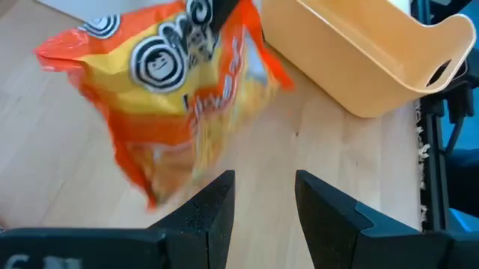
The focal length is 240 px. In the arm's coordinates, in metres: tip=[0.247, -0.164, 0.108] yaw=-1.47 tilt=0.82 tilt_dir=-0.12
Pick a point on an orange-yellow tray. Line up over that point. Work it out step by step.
Orange-yellow tray: pixel (367, 60)
Going straight down, the gripper lands at: (223, 214)
Gap right in the image ≈ 0.105 m
Gap up in the image ≈ 0.117 m
Image right, in the arm's axes = (cos(yaw), sin(yaw)) = (cos(-1.47), sin(-1.47)) = (0.101, -0.995)
Image up, in the arm's axes = (-sin(yaw), cos(yaw)) = (0.995, 0.101)
Move = gap right × image right + gap up × image up = 0.105 × (0.101, -0.995) + 0.117 × (0.995, 0.101) = (0.127, -0.093) m
Goal = tip + move = (0.247, -0.164) + (0.127, -0.093) = (0.374, -0.257) m
Distance to move = √(0.127² + (-0.093)²) = 0.157 m
Lined up before the move (within 0.02 m)? 0.157 ≥ 0.02, so no
